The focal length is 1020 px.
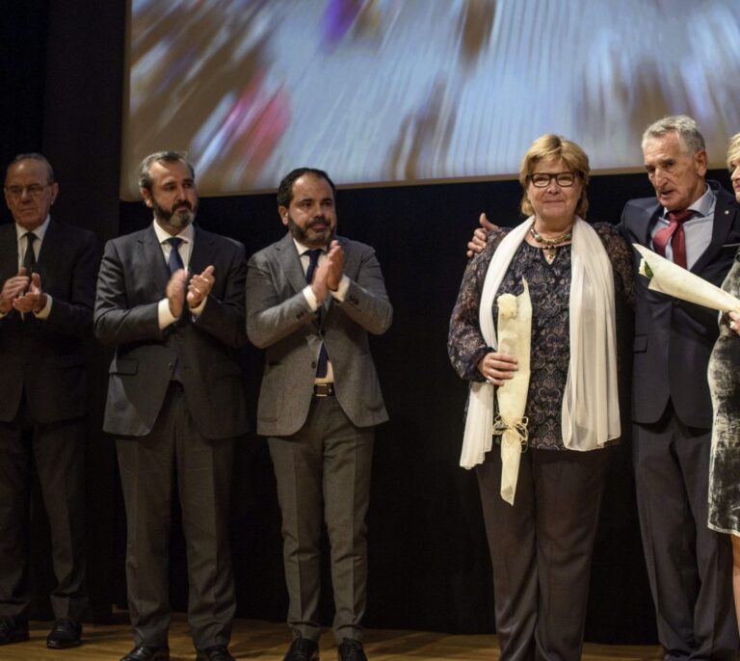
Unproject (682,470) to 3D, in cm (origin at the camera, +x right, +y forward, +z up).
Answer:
(96, 314, -43)

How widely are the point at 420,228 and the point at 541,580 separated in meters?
1.64

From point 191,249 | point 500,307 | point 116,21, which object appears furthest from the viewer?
point 116,21

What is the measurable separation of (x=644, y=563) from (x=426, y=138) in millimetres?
1841

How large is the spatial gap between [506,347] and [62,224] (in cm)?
198

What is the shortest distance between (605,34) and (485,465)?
178 centimetres

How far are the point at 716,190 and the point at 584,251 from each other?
1.73 feet

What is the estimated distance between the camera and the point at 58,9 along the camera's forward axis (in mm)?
4598

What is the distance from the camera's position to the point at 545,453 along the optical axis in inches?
120

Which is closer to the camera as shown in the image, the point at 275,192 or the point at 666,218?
the point at 666,218

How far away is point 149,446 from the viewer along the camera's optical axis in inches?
140

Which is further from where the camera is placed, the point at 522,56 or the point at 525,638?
the point at 522,56

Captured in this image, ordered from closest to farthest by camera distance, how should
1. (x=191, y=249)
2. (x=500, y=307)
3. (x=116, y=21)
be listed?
(x=500, y=307) < (x=191, y=249) < (x=116, y=21)

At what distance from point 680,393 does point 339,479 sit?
1.17 metres

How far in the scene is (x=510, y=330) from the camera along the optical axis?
120 inches

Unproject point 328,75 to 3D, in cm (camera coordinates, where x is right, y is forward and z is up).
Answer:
(-17, 422, 105)

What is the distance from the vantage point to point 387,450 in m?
4.21

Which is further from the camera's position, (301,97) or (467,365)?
(301,97)

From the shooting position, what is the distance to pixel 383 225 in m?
4.22

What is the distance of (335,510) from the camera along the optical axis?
3.51 metres

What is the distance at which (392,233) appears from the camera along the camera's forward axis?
4.21m

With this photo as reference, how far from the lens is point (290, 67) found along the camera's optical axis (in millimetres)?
4277

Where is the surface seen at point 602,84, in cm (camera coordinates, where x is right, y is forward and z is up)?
(87, 383, 92)
